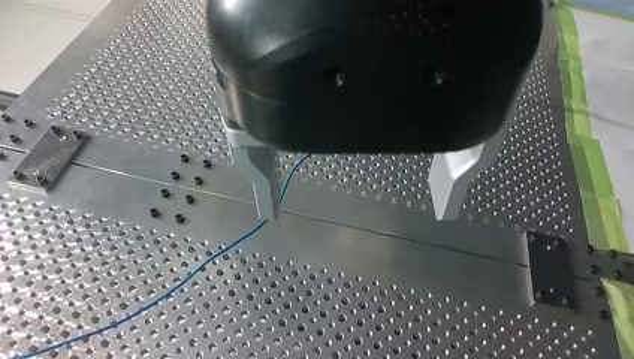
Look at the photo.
[request] How far does point (567,313) lie from the point of view of this shot? Report lengths in millimeters. Reply in plain English.
[reply] The camera is 512 millimeters from point (567,313).
[request] How much distance separates the camera from point (428,295)? Report lengths in millimeters. Reply in plain English.
[reply] Estimated at 507 millimeters.
[request] Find the distance between point (417,331) and the camera. Report lengths in millimeters. Reply in plain English.
[reply] It's roughly 480 millimeters from the lens.
[request] I'd like the distance from the camera to point (5,281). Report lengths in millimeters. Reply in plain English.
[reply] Around 463 millimeters.
